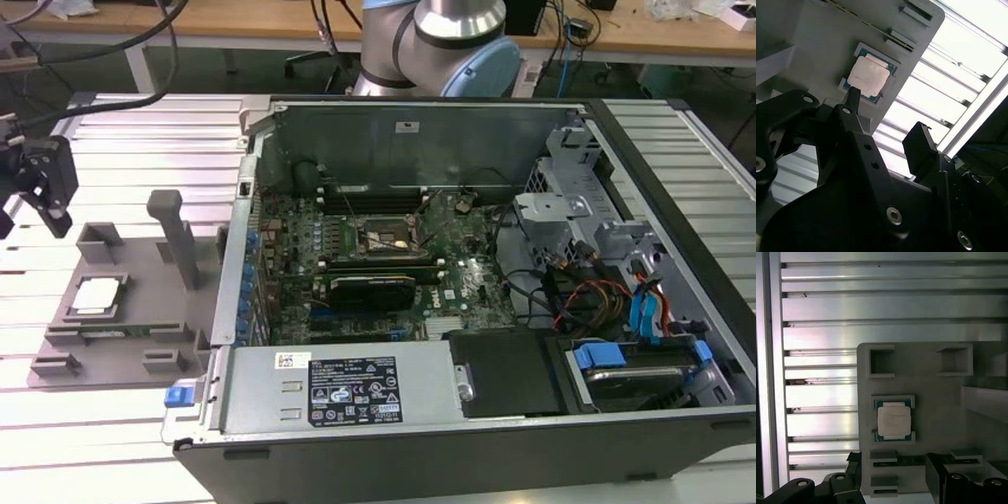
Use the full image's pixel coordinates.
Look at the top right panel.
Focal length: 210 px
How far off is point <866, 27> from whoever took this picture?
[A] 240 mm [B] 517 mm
A
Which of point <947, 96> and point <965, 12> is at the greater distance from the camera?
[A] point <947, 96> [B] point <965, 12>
A
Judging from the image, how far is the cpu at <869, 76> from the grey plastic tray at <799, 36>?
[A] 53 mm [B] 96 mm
B
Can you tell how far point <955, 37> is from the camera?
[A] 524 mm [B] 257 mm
B
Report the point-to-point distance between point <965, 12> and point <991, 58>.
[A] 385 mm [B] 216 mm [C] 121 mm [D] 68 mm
D
